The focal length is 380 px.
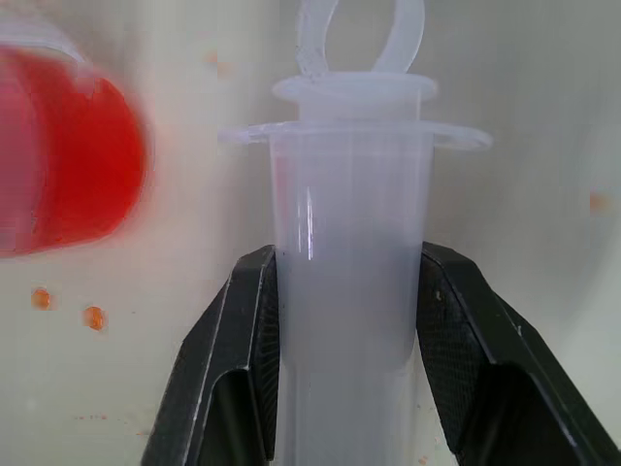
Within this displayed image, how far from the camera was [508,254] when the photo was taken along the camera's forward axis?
0.096 meters

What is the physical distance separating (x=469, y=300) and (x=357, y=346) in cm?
2.8

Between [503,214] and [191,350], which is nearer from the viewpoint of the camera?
[191,350]

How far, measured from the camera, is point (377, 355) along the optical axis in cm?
8.5

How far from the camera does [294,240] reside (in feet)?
0.276

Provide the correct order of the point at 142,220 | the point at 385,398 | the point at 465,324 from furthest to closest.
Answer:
the point at 142,220 > the point at 385,398 > the point at 465,324

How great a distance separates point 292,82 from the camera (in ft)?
0.277

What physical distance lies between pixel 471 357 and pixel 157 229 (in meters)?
0.098

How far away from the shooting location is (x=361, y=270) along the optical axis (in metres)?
0.080

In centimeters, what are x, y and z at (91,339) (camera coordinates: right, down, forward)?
(-8.0, 4.0, 14.2)

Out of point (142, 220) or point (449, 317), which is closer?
point (449, 317)

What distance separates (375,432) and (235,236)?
63 millimetres

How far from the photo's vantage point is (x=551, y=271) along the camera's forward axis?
97 mm

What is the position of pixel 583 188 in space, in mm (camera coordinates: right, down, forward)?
(68, -11, 94)

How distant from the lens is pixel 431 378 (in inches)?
3.17

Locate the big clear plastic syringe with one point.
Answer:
[347, 292]

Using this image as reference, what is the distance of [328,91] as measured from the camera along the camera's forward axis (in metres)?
0.079
